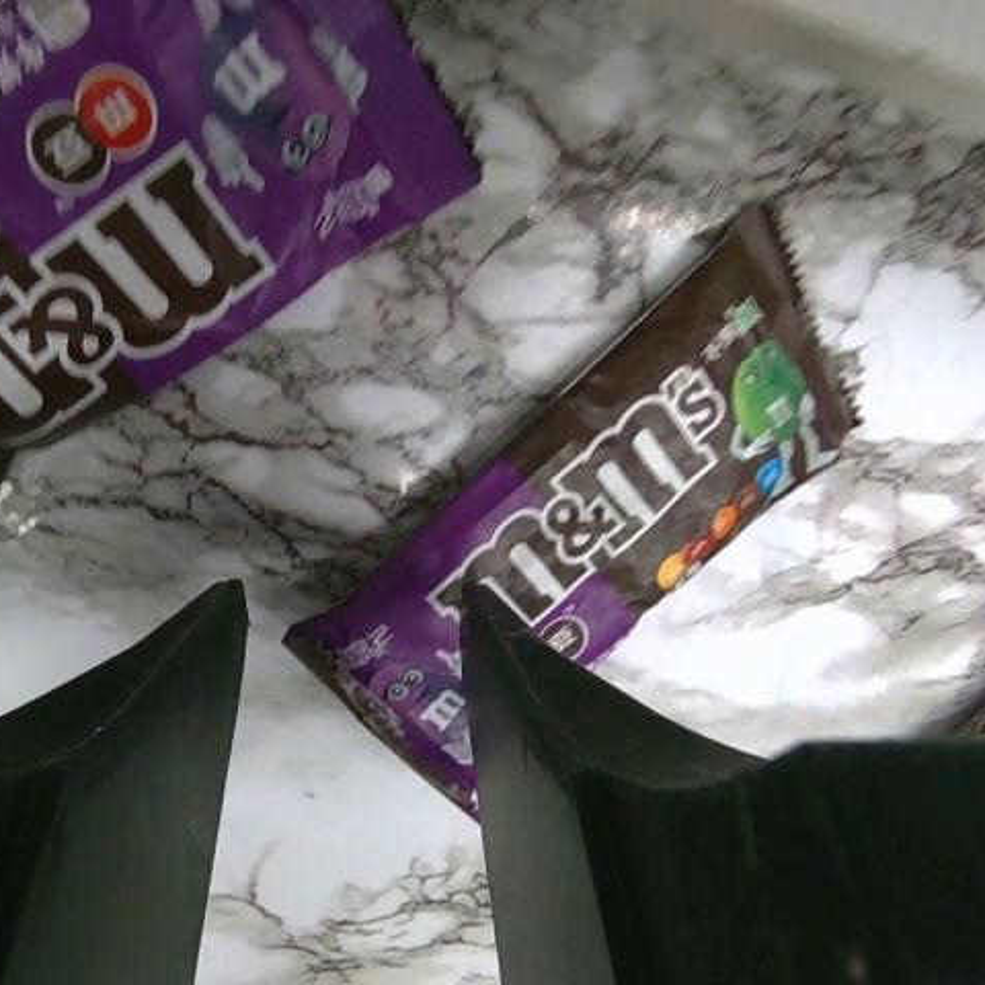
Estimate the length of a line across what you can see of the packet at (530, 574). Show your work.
Real size ≈ 12.9 cm
Edge pixels: (374, 729), (804, 306)
Apparent size = √((804 - 374)² + (729 - 306)²) = 603 px
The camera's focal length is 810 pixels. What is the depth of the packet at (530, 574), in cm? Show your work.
Depth = focal length · real size / apparent size = 810 · 12.9 / 603 = 17.3 cm
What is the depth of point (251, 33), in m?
0.118
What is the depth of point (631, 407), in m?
0.161
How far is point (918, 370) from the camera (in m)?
0.191
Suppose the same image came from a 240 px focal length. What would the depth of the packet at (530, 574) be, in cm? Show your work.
Depth = focal length · real size / apparent size = 240 · 12.9 / 603 = 5.1 cm
